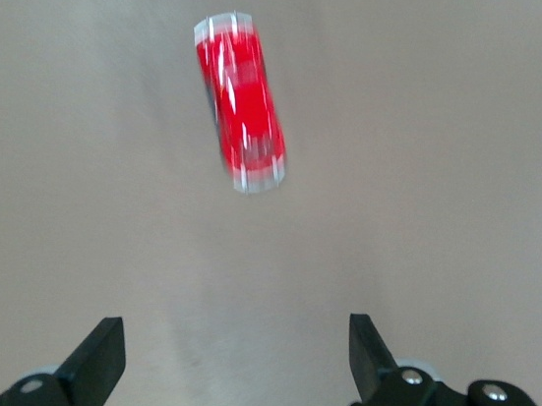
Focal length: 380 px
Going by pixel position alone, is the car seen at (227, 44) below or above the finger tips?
In the picture, the car seen at (227, 44) is above the finger tips.
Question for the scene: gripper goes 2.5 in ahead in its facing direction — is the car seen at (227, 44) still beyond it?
yes
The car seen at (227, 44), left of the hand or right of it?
Left for the car seen at (227, 44).
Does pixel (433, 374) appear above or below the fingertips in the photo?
In the photo, pixel (433, 374) is below the fingertips.
